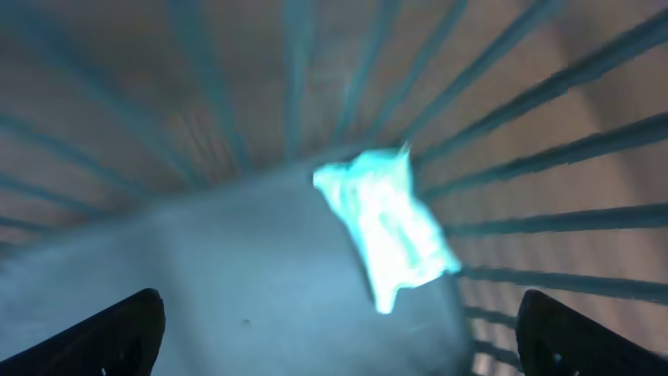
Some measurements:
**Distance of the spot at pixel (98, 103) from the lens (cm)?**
approx. 13cm

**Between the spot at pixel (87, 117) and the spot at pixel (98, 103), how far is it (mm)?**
approx. 11mm

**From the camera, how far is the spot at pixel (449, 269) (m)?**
approx. 0.29m

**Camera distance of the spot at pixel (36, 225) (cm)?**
approx. 22cm

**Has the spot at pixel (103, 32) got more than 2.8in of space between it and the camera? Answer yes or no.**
yes

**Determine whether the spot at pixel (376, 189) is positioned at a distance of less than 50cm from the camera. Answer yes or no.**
yes

